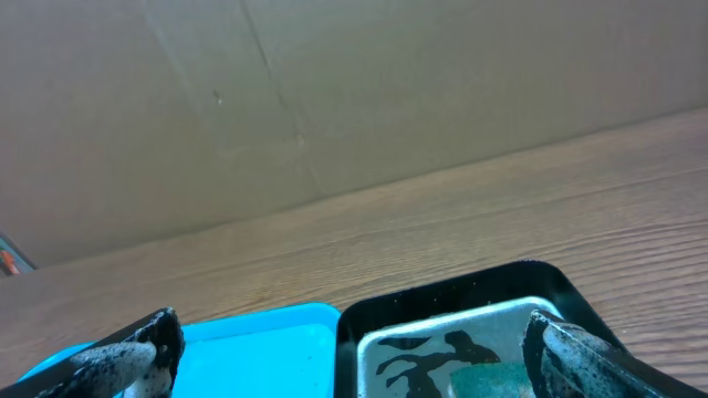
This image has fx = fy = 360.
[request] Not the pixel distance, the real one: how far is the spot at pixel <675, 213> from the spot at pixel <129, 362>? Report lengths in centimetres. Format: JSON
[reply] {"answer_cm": 46.4}
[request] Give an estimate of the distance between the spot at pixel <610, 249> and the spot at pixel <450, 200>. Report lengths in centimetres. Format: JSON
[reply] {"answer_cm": 21.1}
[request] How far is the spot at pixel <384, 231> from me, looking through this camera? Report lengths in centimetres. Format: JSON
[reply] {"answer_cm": 49.9}
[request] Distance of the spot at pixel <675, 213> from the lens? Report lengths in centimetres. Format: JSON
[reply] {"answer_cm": 35.4}
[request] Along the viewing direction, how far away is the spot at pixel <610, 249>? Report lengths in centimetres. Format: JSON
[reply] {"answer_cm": 34.0}
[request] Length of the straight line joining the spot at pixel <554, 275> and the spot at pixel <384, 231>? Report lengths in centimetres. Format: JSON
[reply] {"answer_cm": 24.3}
